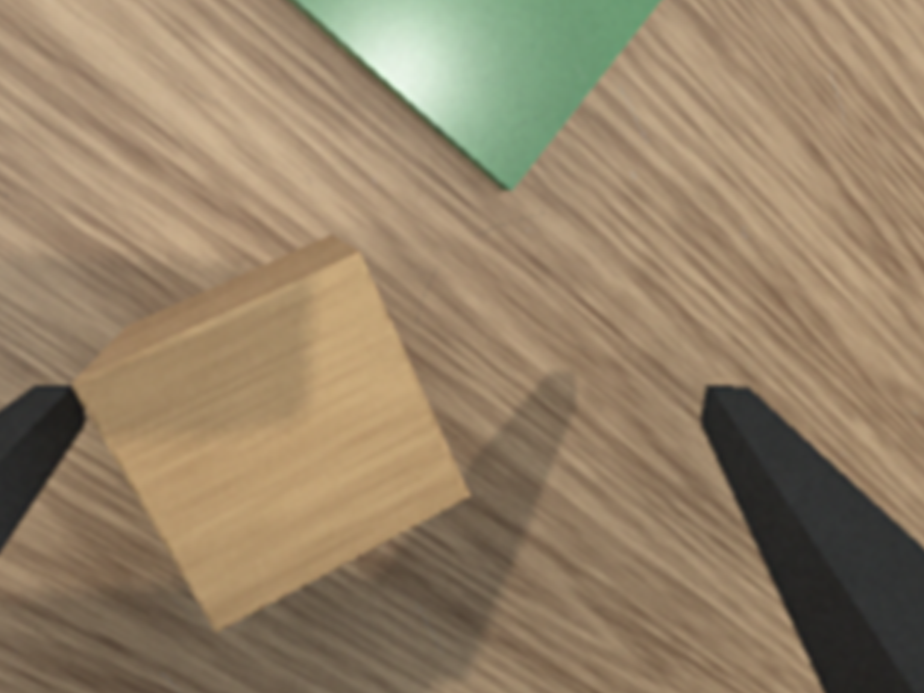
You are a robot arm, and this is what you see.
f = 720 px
Measured against the claw, the block at (271, 427) lies left.
Relative to my fingers, the surface at (755, 124) is on my right.
Measured in the wrist cam image, the surface at (547, 265)'s vertical distance from the end effector's aim line is 0.005 m up.
Depth-wise, along the approach, the surface at (755, 124) lies in front of the fingers by 0.071 m.
The lateral shift required before the jaws line up with the surface at (547, 265) is 0.033 m right.
